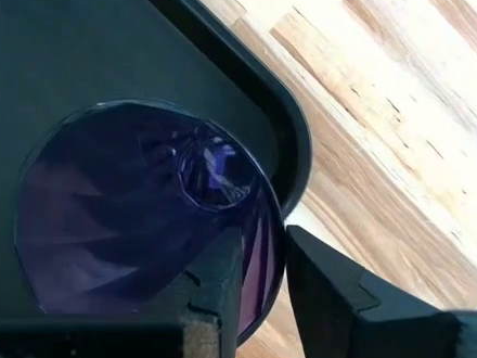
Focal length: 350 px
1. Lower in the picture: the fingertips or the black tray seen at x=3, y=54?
The fingertips.
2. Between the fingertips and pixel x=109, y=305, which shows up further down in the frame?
Pixel x=109, y=305.
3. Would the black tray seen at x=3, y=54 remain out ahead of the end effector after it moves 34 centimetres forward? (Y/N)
N.
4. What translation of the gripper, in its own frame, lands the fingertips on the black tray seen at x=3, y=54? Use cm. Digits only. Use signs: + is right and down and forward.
[-18.4, -5.2, 18.3]
